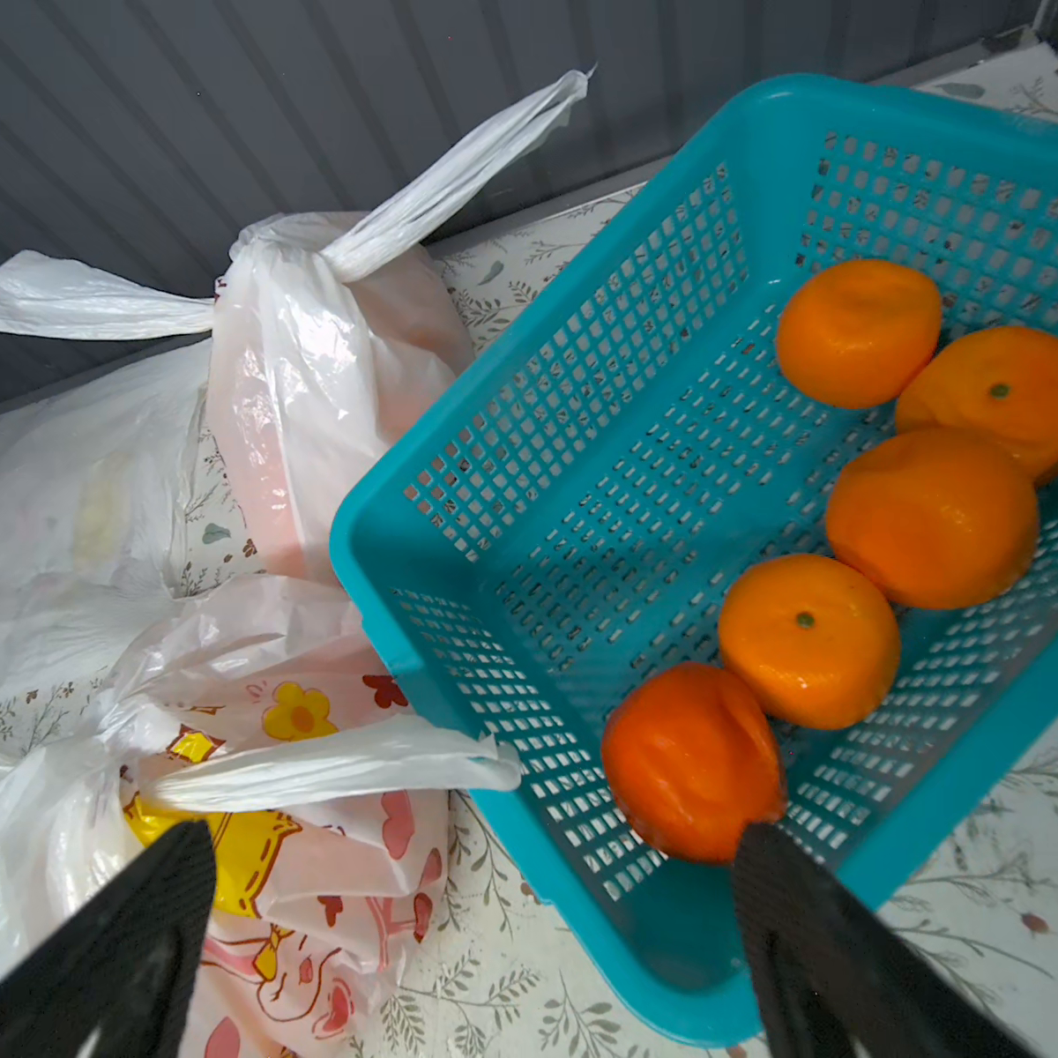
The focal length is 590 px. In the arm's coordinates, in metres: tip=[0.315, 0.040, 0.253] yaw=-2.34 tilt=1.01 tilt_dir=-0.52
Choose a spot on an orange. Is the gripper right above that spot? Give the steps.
Orange: pixel (808, 629)
Going straight down, the gripper lands at: (642, 866)
Offset right in the picture ≈ 0.081 m
Offset up in the picture ≈ 0.085 m
Picture right, in the arm's axes = (cos(yaw), sin(yaw)) = (cos(-2.34), sin(-2.34)) = (-0.696, -0.718)
Picture up, in the arm's axes = (-sin(yaw), cos(yaw)) = (0.718, -0.696)
Move = offset right × picture right + offset up × picture up = 0.081 × (-0.696, -0.718) + 0.085 × (0.718, -0.696) = (0.005, -0.117) m
New position = tip + move = (0.315, 0.040) + (0.005, -0.117) = (0.320, -0.077) m
Distance to move = √(0.005² + (-0.117)²) = 0.117 m
Lined up (within 0.02 m)? 0.117 ≥ 0.02, so no
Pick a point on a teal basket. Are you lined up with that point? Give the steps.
Teal basket: pixel (548, 534)
Going straight down, the gripper lands at: (642, 866)
Offset right in the picture ≈ -0.045 m
Offset up in the picture ≈ 0.174 m
Picture right, in the arm's axes = (cos(yaw), sin(yaw)) = (cos(-2.34), sin(-2.34)) = (-0.696, -0.718)
Picture up, in the arm's axes = (-sin(yaw), cos(yaw)) = (0.718, -0.696)
Move = offset right × picture right + offset up × picture up = -0.045 × (-0.696, -0.718) + 0.174 × (0.718, -0.696) = (0.156, -0.089) m
New position = tip + move = (0.315, 0.040) + (0.156, -0.089) = (0.471, -0.049) m
Distance to move = √(0.156² + (-0.089)²) = 0.180 m
Lined up (within 0.02 m)? 0.180 ≥ 0.02, so no
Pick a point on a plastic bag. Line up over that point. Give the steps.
Plastic bag: pixel (249, 725)
Going straight down, the gripper lands at: (642, 866)
Offset right in the picture ≈ -0.148 m
Offset up in the picture ≈ 0.048 m
Picture right, in the arm's axes = (cos(yaw), sin(yaw)) = (cos(-2.34), sin(-2.34)) = (-0.696, -0.718)
Picture up, in the arm's axes = (-sin(yaw), cos(yaw)) = (0.718, -0.696)
Move = offset right × picture right + offset up × picture up = -0.148 × (-0.696, -0.718) + 0.048 × (0.718, -0.696) = (0.137, 0.073) m
New position = tip + move = (0.315, 0.040) + (0.137, 0.073) = (0.452, 0.113) m
Distance to move = √(0.137² + 0.073²) = 0.155 m
Lined up before the move (within 0.02 m)? 0.155 ≥ 0.02, so no
